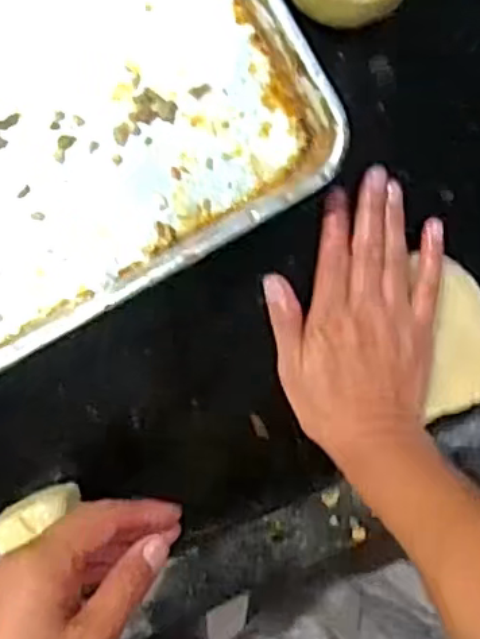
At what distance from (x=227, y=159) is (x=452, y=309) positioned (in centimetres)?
17.7

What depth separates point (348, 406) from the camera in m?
0.48

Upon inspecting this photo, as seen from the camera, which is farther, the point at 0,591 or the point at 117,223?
the point at 117,223

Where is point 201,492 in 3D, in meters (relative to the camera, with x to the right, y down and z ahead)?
(-0.027, 0.120, 0.539)

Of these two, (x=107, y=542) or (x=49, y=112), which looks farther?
(x=49, y=112)

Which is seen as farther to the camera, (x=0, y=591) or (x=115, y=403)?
(x=115, y=403)

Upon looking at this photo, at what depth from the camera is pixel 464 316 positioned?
20.16 inches

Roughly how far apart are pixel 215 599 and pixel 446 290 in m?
0.27

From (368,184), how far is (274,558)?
0.26 metres

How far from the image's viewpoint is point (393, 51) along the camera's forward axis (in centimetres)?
50.6

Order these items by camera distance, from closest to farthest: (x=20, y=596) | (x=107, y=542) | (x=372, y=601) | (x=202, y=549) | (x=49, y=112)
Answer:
(x=20, y=596)
(x=107, y=542)
(x=49, y=112)
(x=202, y=549)
(x=372, y=601)

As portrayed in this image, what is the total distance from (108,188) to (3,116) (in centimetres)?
8.2

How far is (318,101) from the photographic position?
1.524ft

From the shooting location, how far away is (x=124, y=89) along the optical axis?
493 millimetres

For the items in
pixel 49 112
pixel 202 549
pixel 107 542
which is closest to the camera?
pixel 107 542

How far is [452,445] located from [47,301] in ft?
0.96

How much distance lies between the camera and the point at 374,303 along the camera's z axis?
19.24 inches

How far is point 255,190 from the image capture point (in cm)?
49.9

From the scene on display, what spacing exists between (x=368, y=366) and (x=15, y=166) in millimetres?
258

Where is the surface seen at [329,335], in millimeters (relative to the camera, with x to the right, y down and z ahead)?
(56, 10, 486)

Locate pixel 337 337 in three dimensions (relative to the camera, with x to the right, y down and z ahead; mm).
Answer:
(61, 11, 486)

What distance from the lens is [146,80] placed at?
49.2cm

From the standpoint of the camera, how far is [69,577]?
1.122ft
